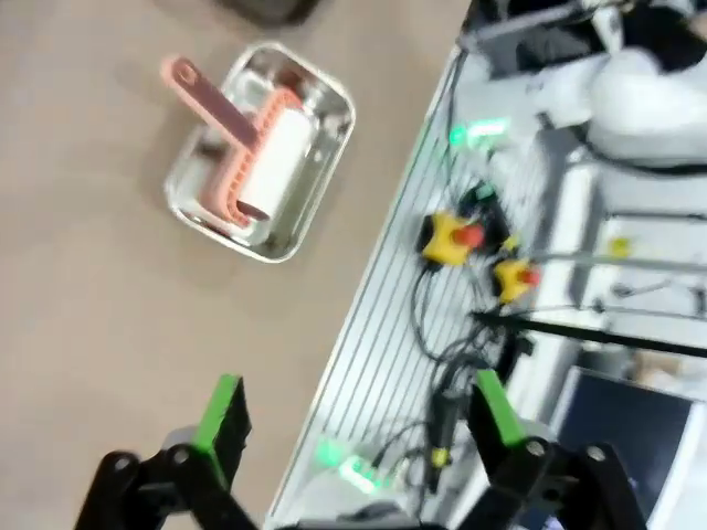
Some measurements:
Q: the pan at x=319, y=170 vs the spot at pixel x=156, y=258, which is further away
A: The pan at x=319, y=170
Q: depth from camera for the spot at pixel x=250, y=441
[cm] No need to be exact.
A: 40 cm
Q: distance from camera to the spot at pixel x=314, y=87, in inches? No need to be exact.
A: 15 in
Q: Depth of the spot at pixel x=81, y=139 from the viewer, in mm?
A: 283 mm
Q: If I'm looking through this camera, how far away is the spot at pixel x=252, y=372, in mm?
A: 395 mm
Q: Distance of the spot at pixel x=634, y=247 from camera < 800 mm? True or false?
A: False
